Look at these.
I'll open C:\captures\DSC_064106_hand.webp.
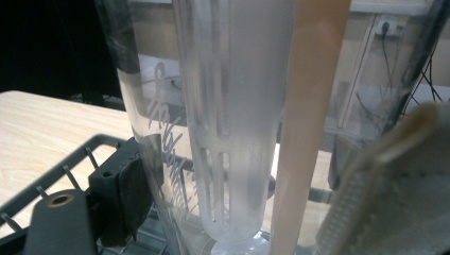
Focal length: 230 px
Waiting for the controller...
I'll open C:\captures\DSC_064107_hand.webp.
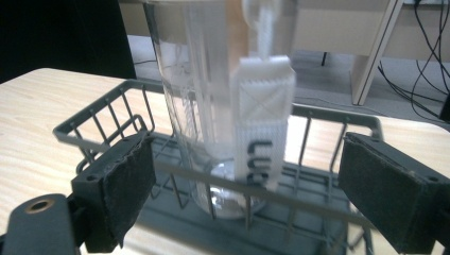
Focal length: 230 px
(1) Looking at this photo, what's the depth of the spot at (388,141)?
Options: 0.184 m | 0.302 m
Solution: 0.302 m
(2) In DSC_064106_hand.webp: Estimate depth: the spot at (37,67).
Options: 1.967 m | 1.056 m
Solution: 1.056 m
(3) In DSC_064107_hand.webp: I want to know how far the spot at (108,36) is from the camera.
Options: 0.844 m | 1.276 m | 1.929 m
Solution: 1.276 m
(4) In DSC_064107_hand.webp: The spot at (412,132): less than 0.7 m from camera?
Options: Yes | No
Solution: Yes
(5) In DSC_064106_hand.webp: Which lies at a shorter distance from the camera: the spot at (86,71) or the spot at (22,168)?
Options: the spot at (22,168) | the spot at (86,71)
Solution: the spot at (22,168)
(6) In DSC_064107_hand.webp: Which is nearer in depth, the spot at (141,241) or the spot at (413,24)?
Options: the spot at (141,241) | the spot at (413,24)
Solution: the spot at (141,241)
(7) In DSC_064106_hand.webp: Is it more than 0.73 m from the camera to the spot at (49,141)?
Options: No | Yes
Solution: No
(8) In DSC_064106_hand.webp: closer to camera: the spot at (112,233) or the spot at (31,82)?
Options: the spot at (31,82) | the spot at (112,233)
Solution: the spot at (112,233)
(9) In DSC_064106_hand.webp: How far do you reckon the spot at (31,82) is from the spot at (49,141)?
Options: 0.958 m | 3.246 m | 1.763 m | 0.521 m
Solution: 0.958 m
